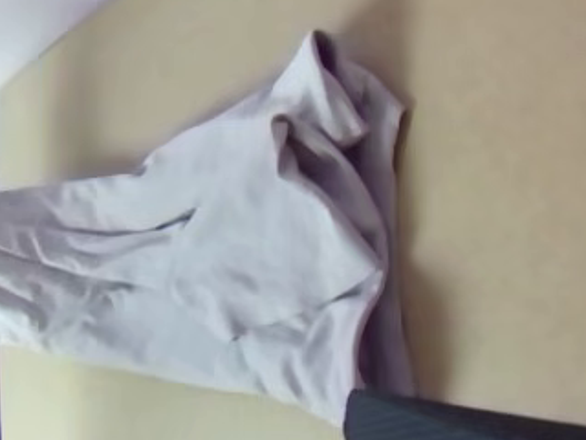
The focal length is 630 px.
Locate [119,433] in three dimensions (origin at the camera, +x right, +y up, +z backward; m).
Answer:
(-0.165, -0.212, -0.580)

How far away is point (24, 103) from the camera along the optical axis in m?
0.80

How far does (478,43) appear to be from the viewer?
0.32 m

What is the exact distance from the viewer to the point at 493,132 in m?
0.32

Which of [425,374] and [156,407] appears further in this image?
[156,407]

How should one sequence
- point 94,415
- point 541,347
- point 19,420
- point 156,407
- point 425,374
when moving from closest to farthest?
point 541,347 → point 425,374 → point 156,407 → point 94,415 → point 19,420

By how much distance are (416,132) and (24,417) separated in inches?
26.99

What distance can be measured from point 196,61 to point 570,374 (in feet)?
1.21

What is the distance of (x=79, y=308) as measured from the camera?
0.62m

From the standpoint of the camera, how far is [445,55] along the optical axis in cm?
33.5

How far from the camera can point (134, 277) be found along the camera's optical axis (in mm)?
555

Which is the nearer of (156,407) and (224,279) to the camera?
(224,279)

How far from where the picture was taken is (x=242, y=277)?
0.44m

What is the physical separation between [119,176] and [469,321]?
37.3cm

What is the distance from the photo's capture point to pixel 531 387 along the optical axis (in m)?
0.29

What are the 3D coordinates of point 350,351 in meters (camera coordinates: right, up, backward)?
(0.033, -0.070, -0.339)

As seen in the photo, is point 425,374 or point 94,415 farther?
point 94,415

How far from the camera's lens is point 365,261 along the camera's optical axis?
0.36 meters

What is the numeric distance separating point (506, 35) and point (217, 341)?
29.4cm

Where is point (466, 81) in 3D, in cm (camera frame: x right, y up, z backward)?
(9.5, 7.4, -32.7)

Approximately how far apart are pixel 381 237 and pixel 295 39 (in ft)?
0.50

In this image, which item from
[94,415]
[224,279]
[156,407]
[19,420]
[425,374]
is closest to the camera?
[425,374]

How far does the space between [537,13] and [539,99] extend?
4.4 cm
